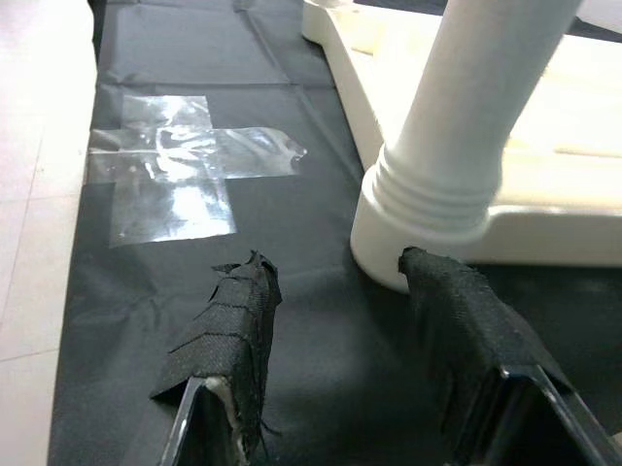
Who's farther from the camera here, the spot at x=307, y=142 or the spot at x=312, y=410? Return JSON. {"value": "spot at x=307, y=142"}
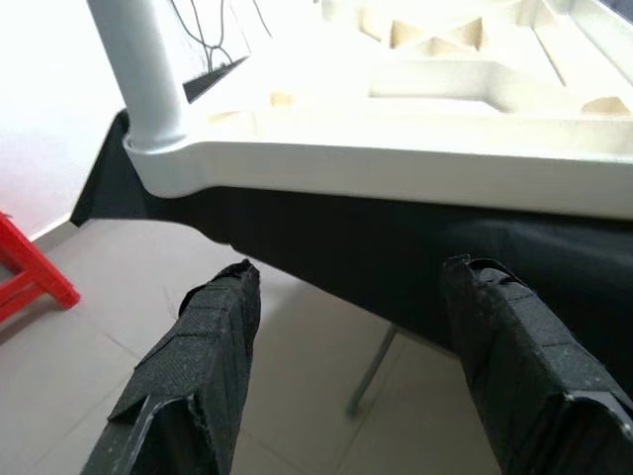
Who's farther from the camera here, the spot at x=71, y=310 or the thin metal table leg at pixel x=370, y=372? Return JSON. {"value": "spot at x=71, y=310"}
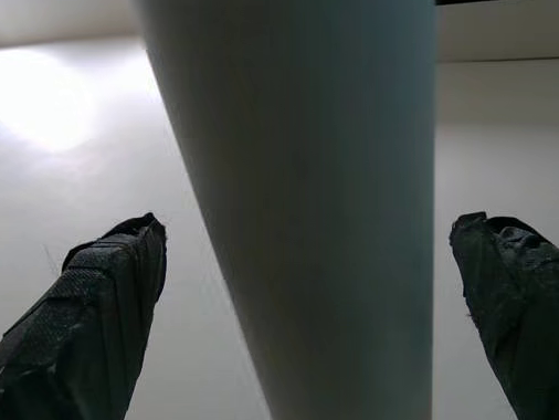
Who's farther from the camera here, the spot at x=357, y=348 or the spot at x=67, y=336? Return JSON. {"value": "spot at x=357, y=348"}
